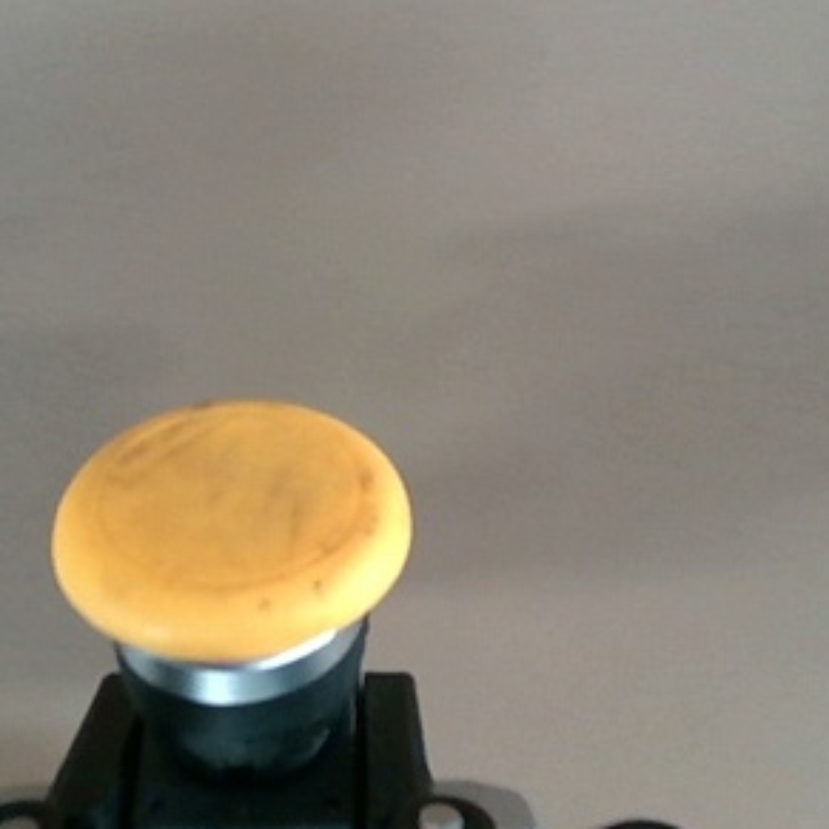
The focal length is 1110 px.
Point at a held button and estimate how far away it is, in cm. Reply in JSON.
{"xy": [229, 534], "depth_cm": 11.4}
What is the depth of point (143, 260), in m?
0.207
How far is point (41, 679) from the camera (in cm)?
24.6
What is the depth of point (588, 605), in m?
0.232
